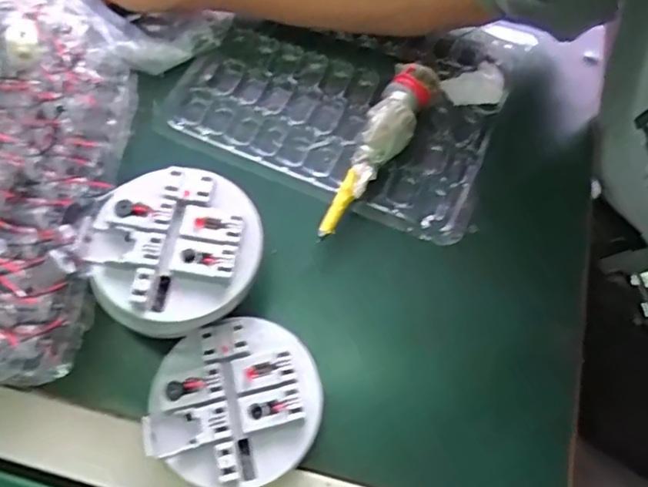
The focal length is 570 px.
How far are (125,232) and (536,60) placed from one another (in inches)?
14.22

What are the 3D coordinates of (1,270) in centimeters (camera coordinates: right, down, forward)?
(-19.0, 1.6, 33.5)

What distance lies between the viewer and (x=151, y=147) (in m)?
0.433

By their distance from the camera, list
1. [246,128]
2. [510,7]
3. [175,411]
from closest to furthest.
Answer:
[175,411] < [510,7] < [246,128]

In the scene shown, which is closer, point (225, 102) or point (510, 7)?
point (510, 7)

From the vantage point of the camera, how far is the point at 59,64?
39.4 centimetres

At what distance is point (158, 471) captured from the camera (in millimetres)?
350

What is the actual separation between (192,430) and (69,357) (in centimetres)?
9.6

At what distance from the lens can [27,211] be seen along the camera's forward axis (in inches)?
14.29

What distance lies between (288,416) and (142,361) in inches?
4.08

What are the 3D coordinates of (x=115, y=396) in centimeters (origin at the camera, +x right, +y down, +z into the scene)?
(-13.3, 9.8, 36.3)

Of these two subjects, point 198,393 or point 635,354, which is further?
point 635,354

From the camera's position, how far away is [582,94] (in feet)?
1.544

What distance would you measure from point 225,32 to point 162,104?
0.089 m

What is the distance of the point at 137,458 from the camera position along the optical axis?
35.4cm

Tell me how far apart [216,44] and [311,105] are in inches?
4.17

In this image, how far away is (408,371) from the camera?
45.9 cm

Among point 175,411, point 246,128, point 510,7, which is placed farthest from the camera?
point 246,128

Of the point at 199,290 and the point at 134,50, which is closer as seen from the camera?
the point at 199,290

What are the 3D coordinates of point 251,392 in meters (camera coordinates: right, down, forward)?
(-0.044, 0.091, 0.346)

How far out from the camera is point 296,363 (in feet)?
1.155

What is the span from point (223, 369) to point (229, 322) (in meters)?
0.030

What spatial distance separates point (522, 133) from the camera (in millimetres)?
474
